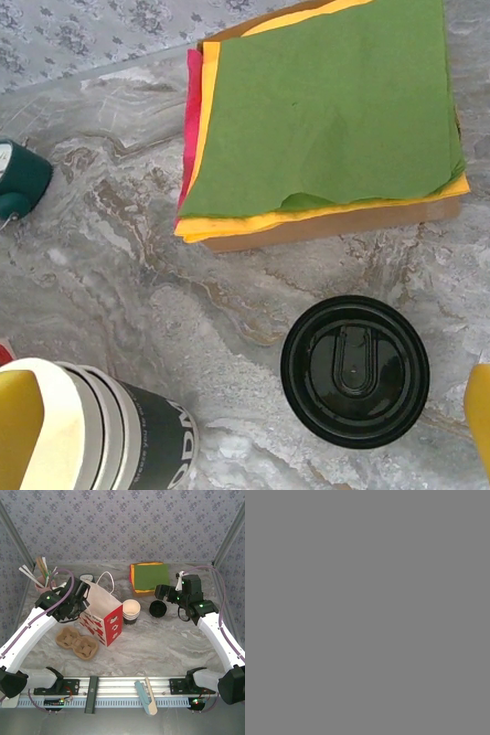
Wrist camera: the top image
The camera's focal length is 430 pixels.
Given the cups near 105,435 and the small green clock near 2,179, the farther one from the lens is the small green clock.
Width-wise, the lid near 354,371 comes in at 89 mm.
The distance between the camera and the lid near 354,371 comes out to 278 mm.
